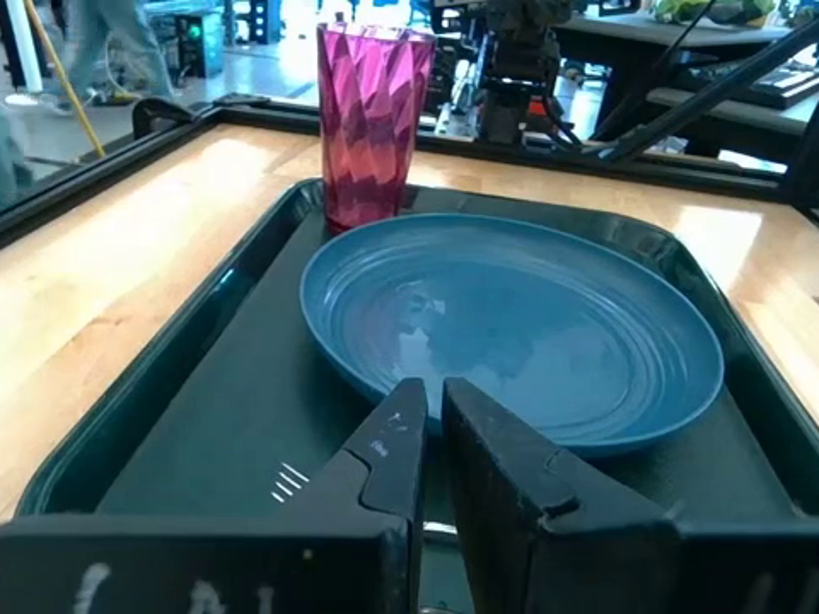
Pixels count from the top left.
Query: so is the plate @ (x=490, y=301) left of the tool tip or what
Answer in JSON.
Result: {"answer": false}
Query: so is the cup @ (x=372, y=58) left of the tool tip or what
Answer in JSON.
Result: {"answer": true}
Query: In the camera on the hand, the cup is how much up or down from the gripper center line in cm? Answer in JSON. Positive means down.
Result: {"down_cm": -9.2}
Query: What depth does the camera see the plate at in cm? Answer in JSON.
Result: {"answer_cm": 41.0}
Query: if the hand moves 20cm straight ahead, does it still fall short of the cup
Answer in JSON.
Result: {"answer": true}
